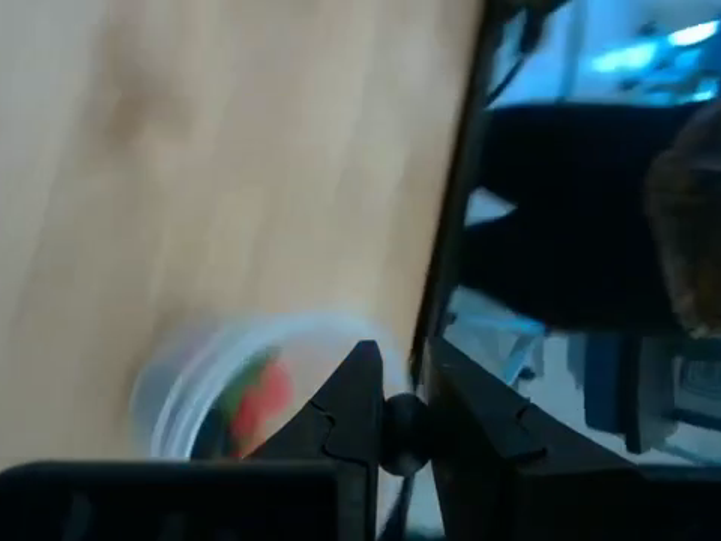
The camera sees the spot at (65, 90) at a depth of eighteen centimetres.
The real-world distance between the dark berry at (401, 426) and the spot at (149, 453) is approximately seventeen centimetres.
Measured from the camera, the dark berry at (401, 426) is nine centimetres away.
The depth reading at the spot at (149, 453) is twenty-one centimetres.
